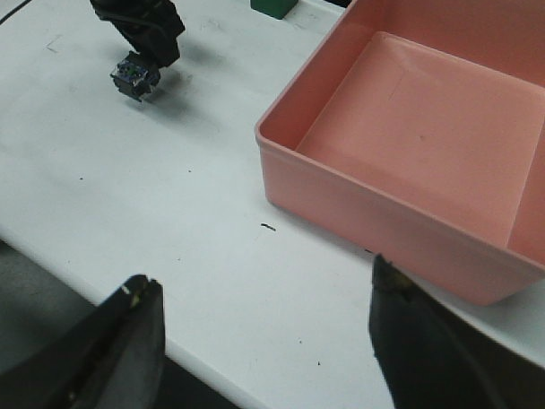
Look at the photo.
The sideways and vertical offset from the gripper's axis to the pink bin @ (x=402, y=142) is 5.9 in to the right and 2.1 in down.
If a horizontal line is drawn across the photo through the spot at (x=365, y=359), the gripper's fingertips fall above it.
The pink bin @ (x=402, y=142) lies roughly 15.5 in from the fingertips.
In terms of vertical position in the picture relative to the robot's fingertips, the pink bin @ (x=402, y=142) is further up.
